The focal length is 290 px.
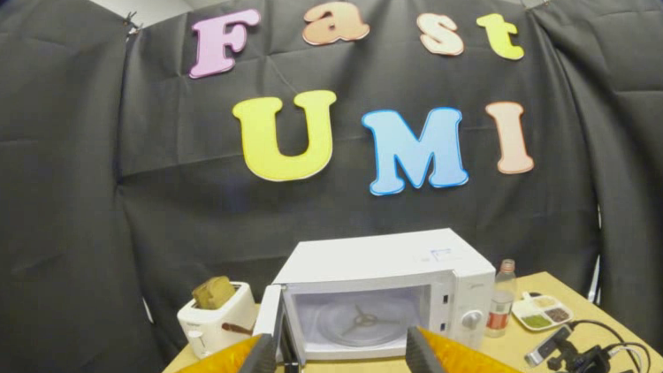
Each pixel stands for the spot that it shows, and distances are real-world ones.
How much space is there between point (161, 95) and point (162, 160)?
0.309 metres

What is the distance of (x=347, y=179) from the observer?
97.7 centimetres

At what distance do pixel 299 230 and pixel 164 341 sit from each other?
87.7 centimetres

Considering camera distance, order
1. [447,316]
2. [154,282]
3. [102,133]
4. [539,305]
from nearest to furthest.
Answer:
[447,316] → [539,305] → [102,133] → [154,282]

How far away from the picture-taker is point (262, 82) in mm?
970

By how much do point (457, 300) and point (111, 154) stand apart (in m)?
1.197

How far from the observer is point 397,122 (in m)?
0.979

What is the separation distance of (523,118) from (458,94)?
32.8 cm

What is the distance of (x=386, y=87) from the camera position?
983 millimetres

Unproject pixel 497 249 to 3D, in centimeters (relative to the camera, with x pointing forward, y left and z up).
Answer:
(96.2, -66.4, -27.3)

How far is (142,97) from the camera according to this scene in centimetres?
91.2

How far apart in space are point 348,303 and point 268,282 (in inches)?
12.76

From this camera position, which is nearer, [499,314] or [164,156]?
[499,314]

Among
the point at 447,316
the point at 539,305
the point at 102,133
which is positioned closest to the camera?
the point at 447,316

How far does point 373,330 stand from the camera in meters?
0.631

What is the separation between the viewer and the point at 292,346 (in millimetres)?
531

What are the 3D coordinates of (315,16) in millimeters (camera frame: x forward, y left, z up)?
(989, 70, 820)

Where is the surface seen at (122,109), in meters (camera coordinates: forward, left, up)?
(0.875, 0.842, 0.380)

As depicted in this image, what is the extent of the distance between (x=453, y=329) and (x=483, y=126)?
86.1 centimetres

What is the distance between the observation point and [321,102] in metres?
0.968

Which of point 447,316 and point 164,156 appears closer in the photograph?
point 447,316

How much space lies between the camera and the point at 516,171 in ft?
3.192

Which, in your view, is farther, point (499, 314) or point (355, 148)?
point (355, 148)
